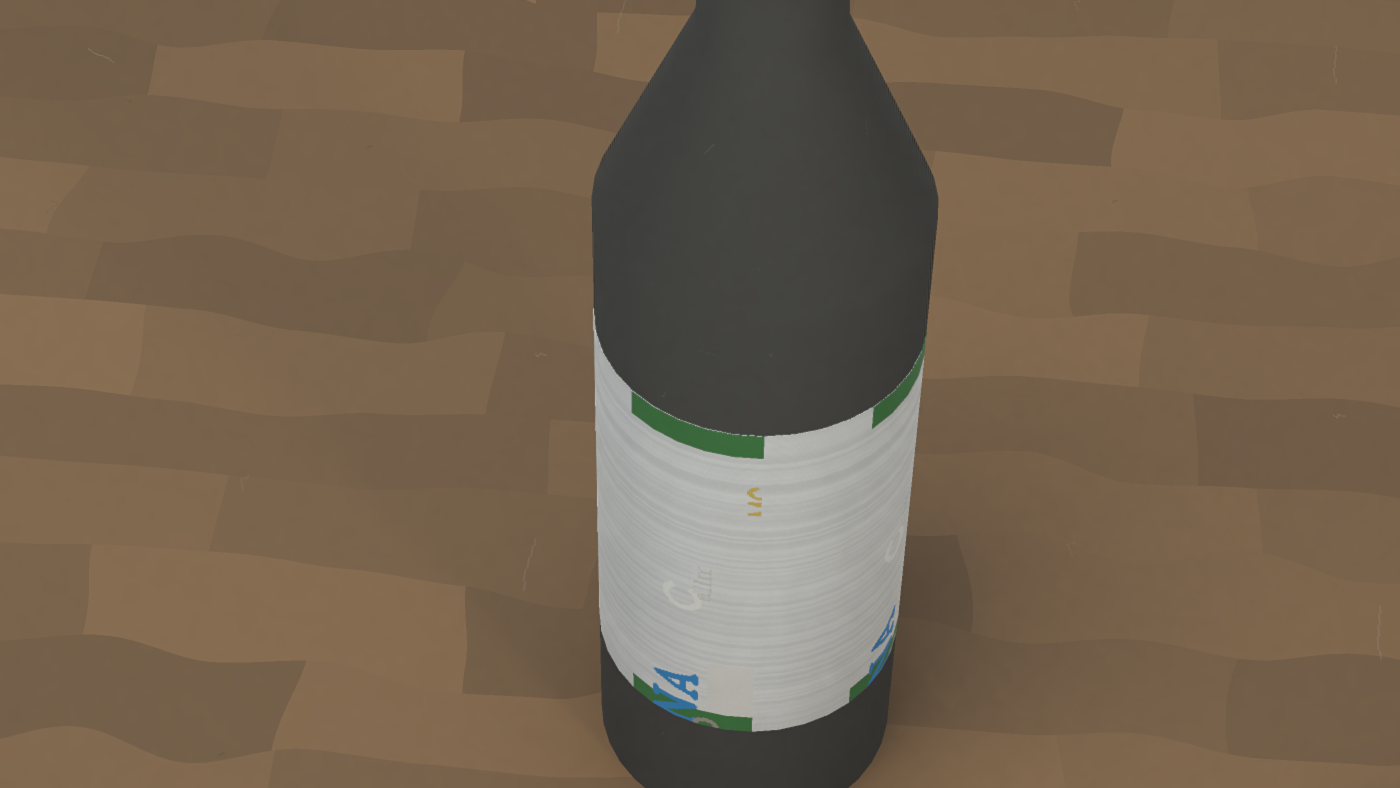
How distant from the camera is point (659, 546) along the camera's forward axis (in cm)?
69.1

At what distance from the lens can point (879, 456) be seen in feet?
2.209

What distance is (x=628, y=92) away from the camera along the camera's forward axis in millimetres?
949

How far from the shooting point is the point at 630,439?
2.206ft

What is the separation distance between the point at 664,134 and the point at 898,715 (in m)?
0.225

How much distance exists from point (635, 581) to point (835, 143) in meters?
0.143

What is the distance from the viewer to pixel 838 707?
0.737m

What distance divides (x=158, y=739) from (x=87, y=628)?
1.71 inches

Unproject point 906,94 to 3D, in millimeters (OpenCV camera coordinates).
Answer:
(66, -96, 950)

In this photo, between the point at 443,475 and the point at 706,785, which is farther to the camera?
the point at 443,475

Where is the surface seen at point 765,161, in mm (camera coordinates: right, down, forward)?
(13, -48, 609)

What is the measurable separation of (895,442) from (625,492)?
0.210 ft

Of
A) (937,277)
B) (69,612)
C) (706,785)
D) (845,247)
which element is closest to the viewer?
(845,247)

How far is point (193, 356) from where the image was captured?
0.869 meters

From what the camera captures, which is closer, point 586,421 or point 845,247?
point 845,247

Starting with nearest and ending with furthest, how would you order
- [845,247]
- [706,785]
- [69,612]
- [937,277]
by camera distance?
[845,247] → [706,785] → [69,612] → [937,277]

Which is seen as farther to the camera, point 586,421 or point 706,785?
point 586,421

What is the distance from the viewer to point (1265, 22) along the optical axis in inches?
38.41

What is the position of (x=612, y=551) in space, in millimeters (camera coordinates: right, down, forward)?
(-21, 38, 714)

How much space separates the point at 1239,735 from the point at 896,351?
0.193m

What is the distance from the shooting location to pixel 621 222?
634 mm

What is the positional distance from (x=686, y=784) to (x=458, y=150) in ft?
0.846

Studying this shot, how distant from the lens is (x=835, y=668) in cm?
72.3
